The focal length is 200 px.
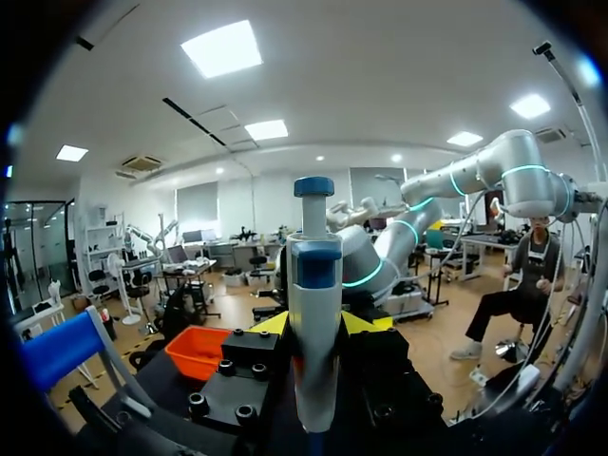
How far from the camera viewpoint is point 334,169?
16.711 ft

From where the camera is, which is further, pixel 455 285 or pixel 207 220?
pixel 207 220

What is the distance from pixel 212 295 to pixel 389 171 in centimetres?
520.1

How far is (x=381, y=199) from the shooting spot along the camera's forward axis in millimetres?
5181

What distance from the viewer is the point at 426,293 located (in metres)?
2.343

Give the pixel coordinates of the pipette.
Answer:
(315, 313)

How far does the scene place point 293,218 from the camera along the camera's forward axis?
5136 millimetres

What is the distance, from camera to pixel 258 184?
16.760 feet

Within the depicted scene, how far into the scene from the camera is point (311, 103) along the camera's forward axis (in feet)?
6.977

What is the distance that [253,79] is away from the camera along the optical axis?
150.5 cm

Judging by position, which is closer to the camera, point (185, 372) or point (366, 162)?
point (185, 372)

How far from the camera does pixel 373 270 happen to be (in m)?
0.377

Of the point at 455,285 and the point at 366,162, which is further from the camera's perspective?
the point at 366,162

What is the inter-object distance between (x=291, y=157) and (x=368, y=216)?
2.974 m

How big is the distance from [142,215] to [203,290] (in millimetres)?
3510

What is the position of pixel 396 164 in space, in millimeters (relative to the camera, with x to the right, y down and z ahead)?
(2205, -1941, 4785)

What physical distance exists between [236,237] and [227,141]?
7.185 ft

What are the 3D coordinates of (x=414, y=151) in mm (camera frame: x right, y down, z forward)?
(2150, -1839, 3620)
